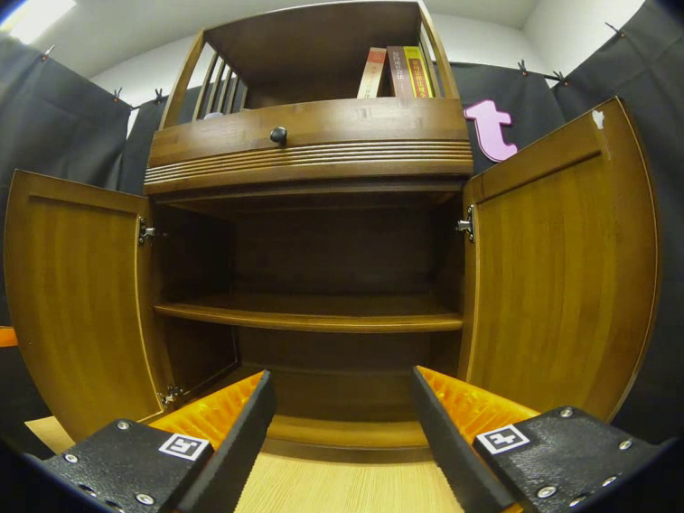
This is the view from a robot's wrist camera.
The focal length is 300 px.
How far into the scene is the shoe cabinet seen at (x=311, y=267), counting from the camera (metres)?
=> It's roughly 0.812 m from the lens.
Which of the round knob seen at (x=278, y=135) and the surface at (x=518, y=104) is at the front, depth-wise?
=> Looks like the round knob seen at (x=278, y=135).
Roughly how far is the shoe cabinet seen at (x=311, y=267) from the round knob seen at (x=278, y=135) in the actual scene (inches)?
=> My estimate is 19.5 in.
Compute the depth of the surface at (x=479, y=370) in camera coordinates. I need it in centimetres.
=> Roughly 34.6 cm.
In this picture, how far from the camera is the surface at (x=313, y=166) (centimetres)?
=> Around 39.1 cm.
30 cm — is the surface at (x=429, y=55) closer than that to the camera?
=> No
